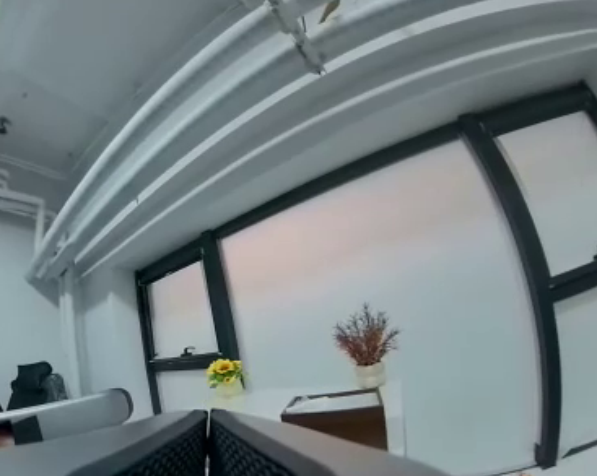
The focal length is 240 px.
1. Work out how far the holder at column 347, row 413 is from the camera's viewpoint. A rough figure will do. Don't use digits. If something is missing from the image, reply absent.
forty-one centimetres
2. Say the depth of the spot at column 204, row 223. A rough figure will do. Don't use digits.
one hundred sixty-one centimetres
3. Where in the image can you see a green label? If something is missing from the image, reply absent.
absent
